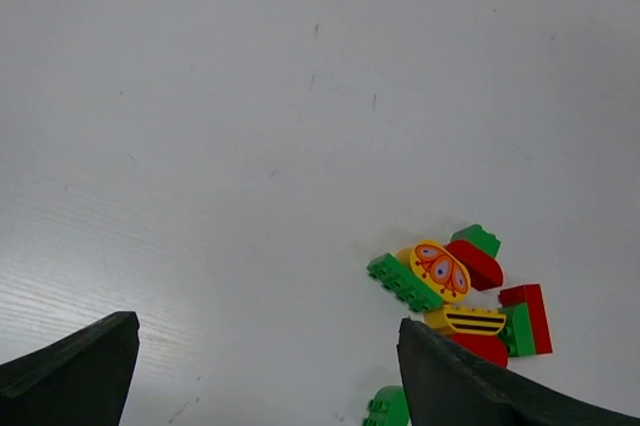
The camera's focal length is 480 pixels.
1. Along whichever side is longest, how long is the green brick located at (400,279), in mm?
64 mm.
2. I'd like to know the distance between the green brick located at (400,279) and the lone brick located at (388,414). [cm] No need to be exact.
11 cm.
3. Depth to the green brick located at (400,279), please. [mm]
398 mm.
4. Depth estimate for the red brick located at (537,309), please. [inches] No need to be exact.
17 in.
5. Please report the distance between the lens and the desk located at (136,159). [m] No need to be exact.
0.38 m.
